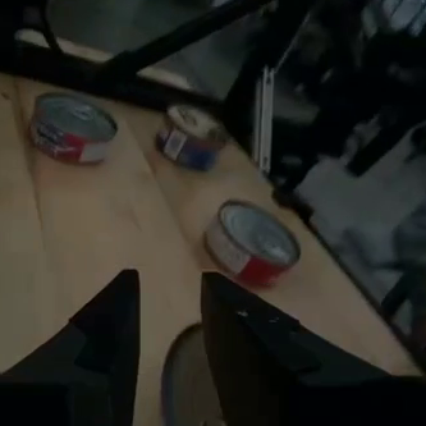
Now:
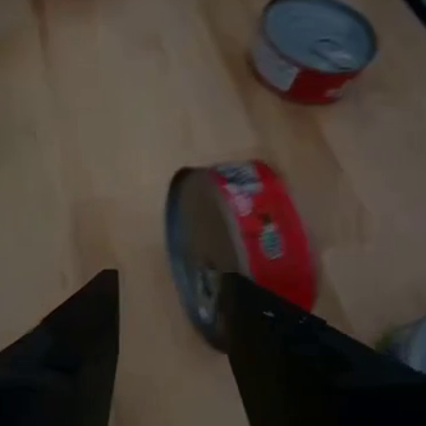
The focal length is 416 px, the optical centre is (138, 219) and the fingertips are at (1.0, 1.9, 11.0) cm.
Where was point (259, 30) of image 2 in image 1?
[217, 221]
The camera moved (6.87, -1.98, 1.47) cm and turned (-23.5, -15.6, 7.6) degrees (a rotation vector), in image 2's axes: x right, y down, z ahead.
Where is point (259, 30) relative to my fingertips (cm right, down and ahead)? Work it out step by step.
In image 1: (217, 221)
Lens distortion: small
Corrected for the turn = (217, 221) rotated by (23.5, 15.6, -7.6) degrees = (347, 8)
Shift in x = 347 - 259 = 88 px
Pixels from centre = 347 - 138 = 209 px
Depth = (focal length * move right - pixels from centre * move ahead) / shift = (416 * 6.87 - 209 * 1.47) / 88 = (2857.92 - 307.23) / 88 = 2550.69 / 88 = 29.0 cm
Right of the camera: about 8.5 cm
Down from the camera: about -13.4 cm
Offset = (right, down, depth) - fingertips = (8.5, -13.4, 29.0) - (1.0, 1.9, 11.0) = (7.5, -15.3, 18.0) cm
If I closed now, would that point be between the fingertips? no
